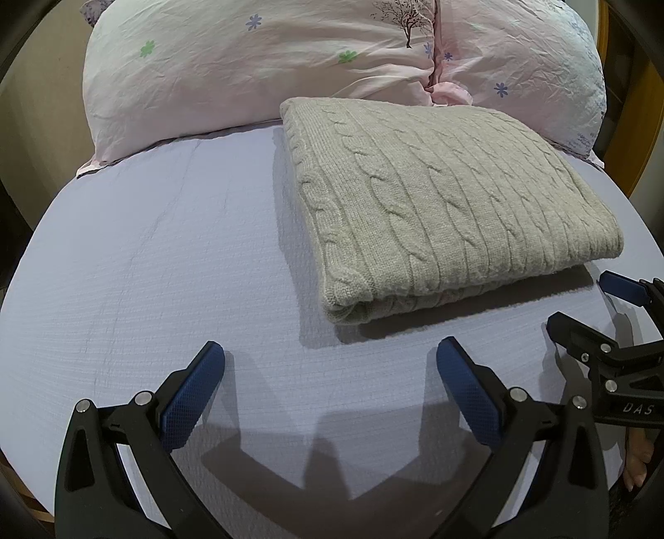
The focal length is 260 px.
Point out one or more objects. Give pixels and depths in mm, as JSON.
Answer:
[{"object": "pink pillows", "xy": [257, 62], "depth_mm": 197}]

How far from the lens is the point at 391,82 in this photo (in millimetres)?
234

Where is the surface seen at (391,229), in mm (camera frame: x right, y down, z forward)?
(24, -16, 98)

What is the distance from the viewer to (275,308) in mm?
128

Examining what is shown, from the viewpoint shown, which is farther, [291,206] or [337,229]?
[291,206]

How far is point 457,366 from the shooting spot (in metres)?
0.09

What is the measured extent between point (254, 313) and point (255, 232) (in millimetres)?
56

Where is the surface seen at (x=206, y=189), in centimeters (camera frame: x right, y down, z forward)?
(-10.0, -6.6, 18.2)

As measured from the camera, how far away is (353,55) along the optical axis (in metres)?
0.21

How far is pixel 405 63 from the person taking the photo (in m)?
0.23

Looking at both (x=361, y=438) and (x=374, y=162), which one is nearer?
(x=361, y=438)

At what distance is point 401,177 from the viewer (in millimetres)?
105

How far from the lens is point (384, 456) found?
0.09 meters

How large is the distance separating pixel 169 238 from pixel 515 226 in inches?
8.29

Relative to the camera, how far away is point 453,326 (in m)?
0.12

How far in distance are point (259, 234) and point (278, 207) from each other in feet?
0.08

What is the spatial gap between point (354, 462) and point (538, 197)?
6.54 inches

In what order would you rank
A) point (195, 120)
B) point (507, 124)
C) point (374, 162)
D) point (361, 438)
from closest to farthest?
point (361, 438)
point (374, 162)
point (507, 124)
point (195, 120)
